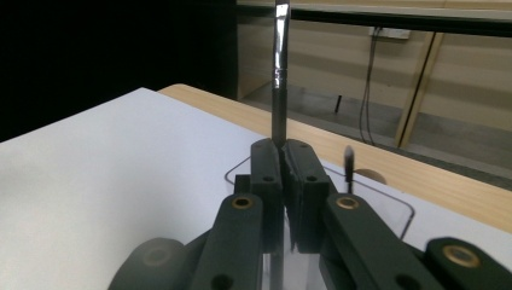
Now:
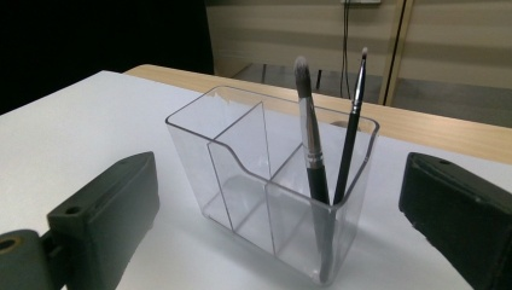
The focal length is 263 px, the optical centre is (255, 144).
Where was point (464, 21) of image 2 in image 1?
[491, 65]
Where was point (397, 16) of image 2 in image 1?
[424, 53]
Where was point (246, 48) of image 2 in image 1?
[271, 67]
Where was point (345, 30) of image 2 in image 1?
[371, 61]
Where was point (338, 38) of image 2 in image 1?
[363, 67]
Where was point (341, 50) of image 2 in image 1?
[364, 79]
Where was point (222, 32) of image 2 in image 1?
[249, 49]
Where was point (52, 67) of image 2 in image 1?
[93, 74]
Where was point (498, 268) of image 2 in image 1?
on the gripper
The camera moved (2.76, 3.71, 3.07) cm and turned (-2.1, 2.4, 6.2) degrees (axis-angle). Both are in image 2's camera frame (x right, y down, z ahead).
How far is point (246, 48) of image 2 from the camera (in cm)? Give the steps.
Match in image 1: (271, 67)
Lens distortion: small
With the camera's turn undone = (271, 67) rotated by (2.1, -2.4, -6.2) degrees = (251, 56)
Shift in y = 56 − 48 = 8 px, too small to triangulate
Depth by eye ≈ 160.4 cm
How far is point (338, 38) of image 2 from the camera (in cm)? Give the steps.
Match in image 1: (363, 67)
Lens distortion: small
With the camera's turn undone = (363, 67) rotated by (2.1, -2.4, -6.2) degrees = (342, 47)
Shift in y = 47 − 38 = 9 px, too small to triangulate
Depth by eye ≈ 129.9 cm
